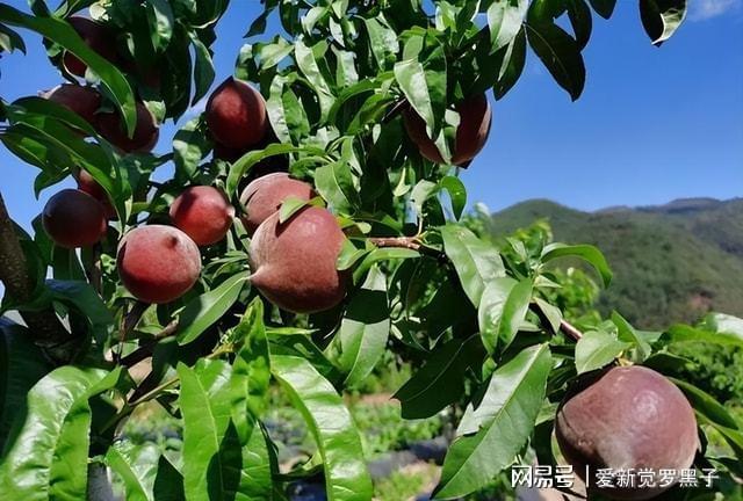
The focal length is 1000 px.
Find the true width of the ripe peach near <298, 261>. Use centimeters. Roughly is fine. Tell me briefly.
7 cm, roughly.

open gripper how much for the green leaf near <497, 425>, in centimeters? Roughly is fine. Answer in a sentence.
I'd estimate 4 cm.

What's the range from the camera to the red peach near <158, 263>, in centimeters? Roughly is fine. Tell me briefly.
75 cm from the camera.

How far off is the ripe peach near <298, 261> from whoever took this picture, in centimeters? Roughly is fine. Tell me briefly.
69 cm, roughly.

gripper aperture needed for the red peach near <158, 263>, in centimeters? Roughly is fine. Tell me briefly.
6 cm wide.

